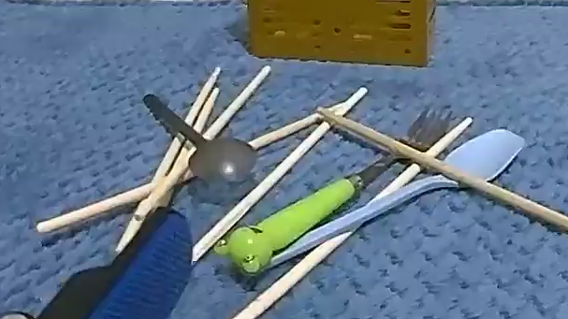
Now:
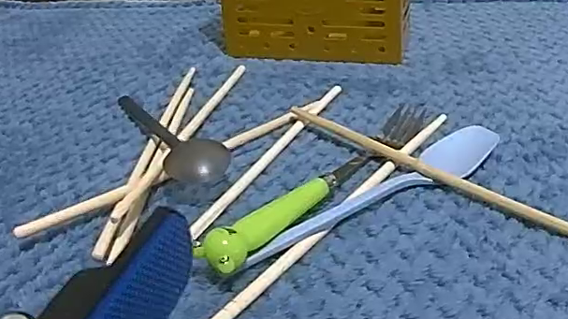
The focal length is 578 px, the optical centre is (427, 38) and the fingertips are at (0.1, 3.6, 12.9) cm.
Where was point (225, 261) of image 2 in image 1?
[250, 260]
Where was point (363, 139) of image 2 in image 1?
[389, 140]
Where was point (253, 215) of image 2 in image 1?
[278, 215]
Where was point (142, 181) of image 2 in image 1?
[167, 179]
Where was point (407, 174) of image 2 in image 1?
[432, 176]
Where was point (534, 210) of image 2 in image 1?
[559, 215]
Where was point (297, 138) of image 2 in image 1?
[322, 139]
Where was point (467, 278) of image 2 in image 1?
[490, 280]
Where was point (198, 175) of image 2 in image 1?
[223, 174]
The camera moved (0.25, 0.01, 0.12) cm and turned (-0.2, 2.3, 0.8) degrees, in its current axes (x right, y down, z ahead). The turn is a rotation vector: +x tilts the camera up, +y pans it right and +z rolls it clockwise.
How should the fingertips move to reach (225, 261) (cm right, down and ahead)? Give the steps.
Match in image 1: (250, 260)
Lens distortion: too large to triangulate
Depth ~ 21.2 cm
Right of the camera ~ -8.2 cm
Down from the camera ~ 9.1 cm
Offset = (right, down, depth) - fingertips = (-8.2, 9.1, 21.2) - (0.1, 3.6, 12.9) = (-8.3, 5.5, 8.3) cm
Between the fingers? no
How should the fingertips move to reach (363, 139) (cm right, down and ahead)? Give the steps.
Match in image 1: (389, 140)
Lens distortion: small
With the camera's turn undone = (389, 140) rotated by (0.2, -2.3, -0.8) degrees = (367, 139)
Disparity in x = 367 - 363 = 4 px, too small to triangulate
Depth ~ 32.6 cm
Right of the camera = (x - centre x) * depth / focal length = (363 - 427) * 32.6 / 578 = -3.6 cm
Down from the camera = (y - centre y) * depth / focal length = (139 - 38) * 32.6 / 578 = 5.7 cm
Offset = (right, down, depth) - fingertips = (-3.6, 5.7, 32.6) - (0.1, 3.6, 12.9) = (-3.7, 2.1, 19.7) cm
Between the fingers? no
